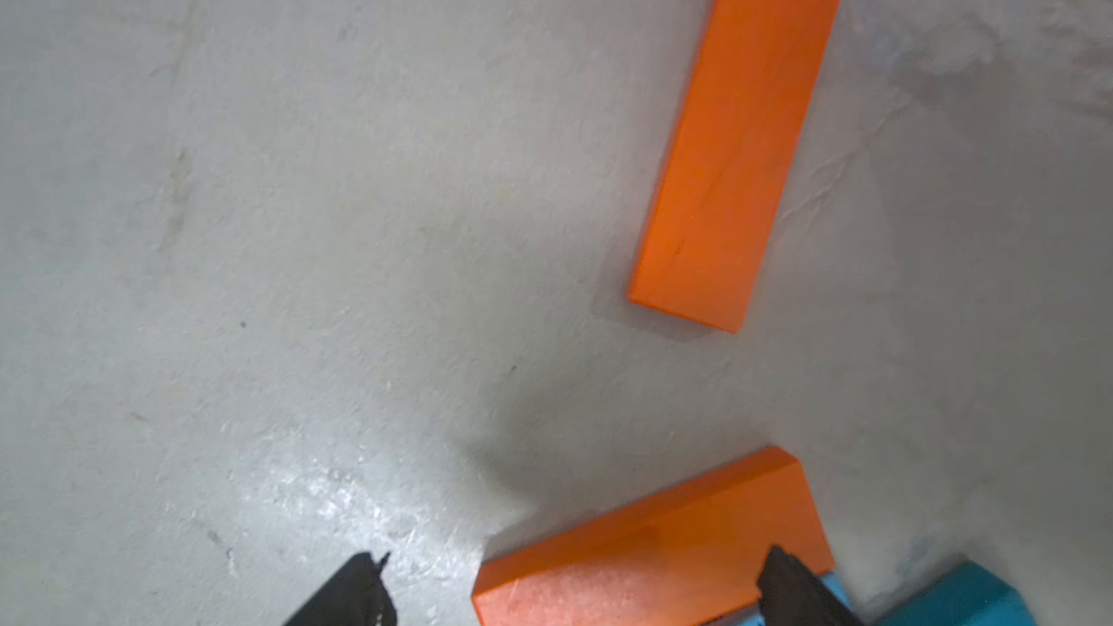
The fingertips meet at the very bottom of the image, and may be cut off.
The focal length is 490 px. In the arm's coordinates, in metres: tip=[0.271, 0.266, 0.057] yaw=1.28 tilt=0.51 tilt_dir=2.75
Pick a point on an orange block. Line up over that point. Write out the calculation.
Orange block: pixel (650, 569)
Spot straight below the gripper: (568, 524)
Gap right in the picture: about 0.020 m
Gap up in the picture: about -0.008 m
Picture right, in the arm's axes = (cos(yaw), sin(yaw)) = (cos(1.28), sin(1.28)) = (0.287, 0.958)
Picture up, in the arm's axes = (-sin(yaw), cos(yaw)) = (-0.958, 0.287)
Move = gap right * picture right + gap up * picture up = 0.020 * (0.287, 0.958) + (-0.008) * (-0.958, 0.287) = (0.013, 0.017) m
Goal = tip + move = (0.271, 0.266) + (0.013, 0.017) = (0.284, 0.283) m
Length of the move = sqrt(0.013^2 + 0.017^2) = 0.021 m
Lined up before the move (within 0.02 m)? 0.021 >= 0.02, so no
